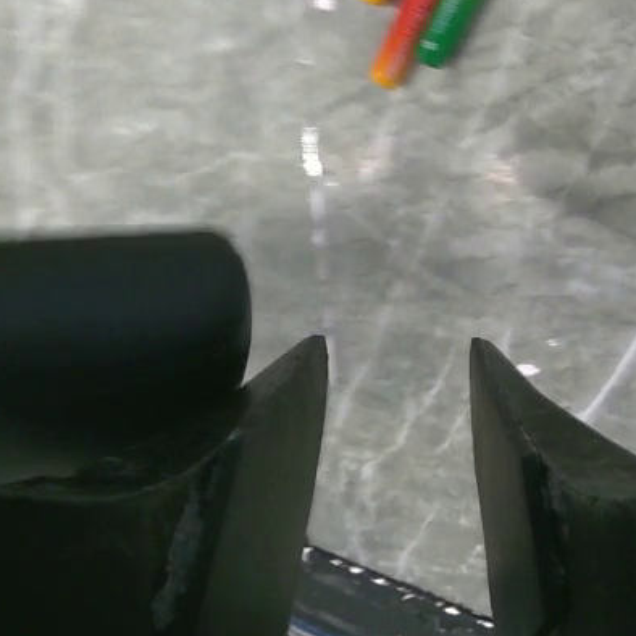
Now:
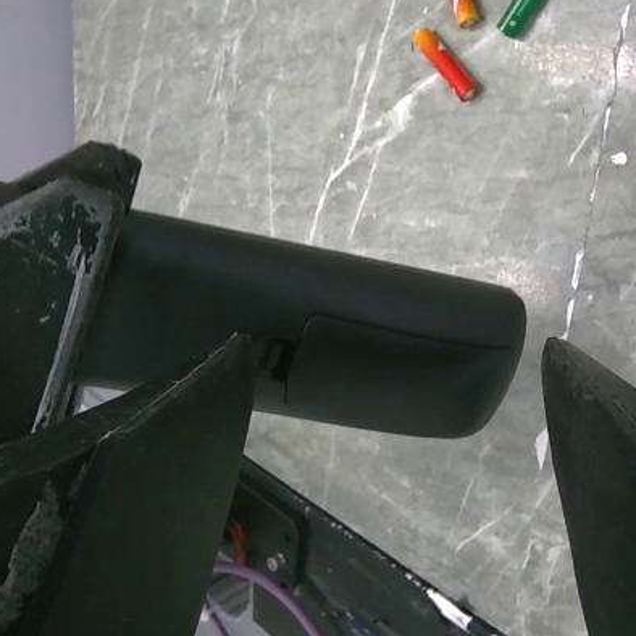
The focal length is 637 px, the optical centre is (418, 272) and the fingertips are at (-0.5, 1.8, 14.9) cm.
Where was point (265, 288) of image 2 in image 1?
out of view
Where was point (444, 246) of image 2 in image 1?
[167, 153]
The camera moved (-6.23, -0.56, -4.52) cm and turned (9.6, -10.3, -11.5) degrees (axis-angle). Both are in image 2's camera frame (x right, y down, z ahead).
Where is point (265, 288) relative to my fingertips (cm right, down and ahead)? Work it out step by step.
Match in image 1: out of view, so can't triangulate
Estimated depth ≈ 15.0 cm
Right of the camera = (x − centre x) × depth ÷ focal length = (265 − 418) × 15.0 ÷ 637 = -3.6 cm
Down from the camera = (y − centre y) × depth ÷ focal length = (288 − 272) × 15.0 ÷ 637 = 0.4 cm
Offset = (right, down, depth) − fingertips = (-3.6, 0.4, 15.0) − (-0.5, 1.8, 14.9) = (-3.1, -1.4, 0.1) cm
Is that point where the fingertips would close? maybe
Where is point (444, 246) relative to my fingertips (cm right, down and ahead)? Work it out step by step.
Match in image 1: (167, 153)
Lens distortion: small
Without the rotation = (167, 153) rotated by (-9.6, 10.3, 11.5) degrees = (311, 231)
Shift in x = 311 − 444 = -133 px
Pixels from centre = 311 − 418 = -107 px
Depth = (focal length × move right − pixels from centre × move ahead) ÷ shift = (637 × (-6.23) − (-107) × (-4.52)) ÷ (-133) = (-3968.51 − 483.64) ÷ (-133) = -4452.15 ÷ (-133) = 33.5 cm
Right of the camera = (x − centre x) × depth ÷ focal length = (444 − 418) × 33.5 ÷ 637 = 1.4 cm
Down from the camera = (y − centre y) × depth ÷ focal length = (246 − 272) × 33.5 ÷ 637 = -1.4 cm
Offset = (right, down, depth) − fingertips = (1.4, -1.4, 33.5) − (-0.5, 1.8, 14.9) = (1.9, -3.2, 18.6) cm
Is that point where the fingertips would close? no
